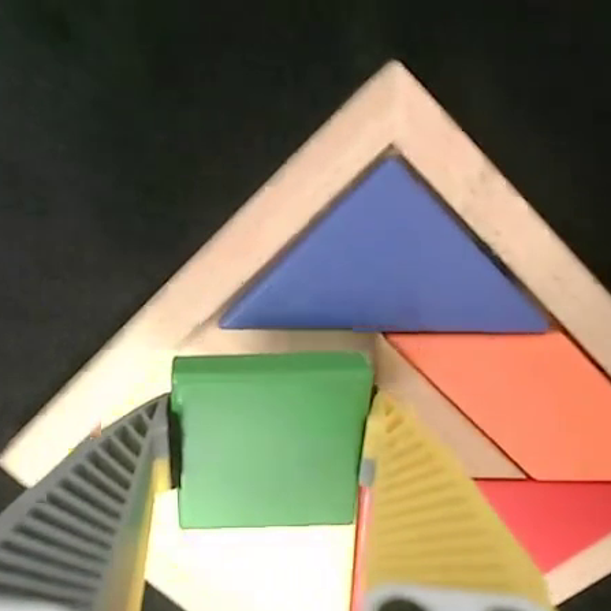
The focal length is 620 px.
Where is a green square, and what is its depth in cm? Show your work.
Location: (272, 424)
Edge pixels: (182, 443), (361, 437)
Span in pixels = √((361 - 182)² + (443 - 437)²) = 179 px
Physical span ≈ 3.4 cm
Distance from the camera = focal length · physical span / span in pixels = 620 · 3.4 / 179 = 11.8 cm
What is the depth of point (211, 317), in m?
0.13
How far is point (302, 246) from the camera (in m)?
0.12
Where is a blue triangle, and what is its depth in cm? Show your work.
Location: (390, 263)
Edge pixels: (384, 329), (388, 158)
Span in pixels = √((388 - 384)² + (329 - 158)²) = 171 px
Physical span ≈ 3.3 cm
Distance from the camera = focal length · physical span / span in pixels = 620 · 3.3 / 171 = 12.0 cm
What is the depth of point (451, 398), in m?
0.13
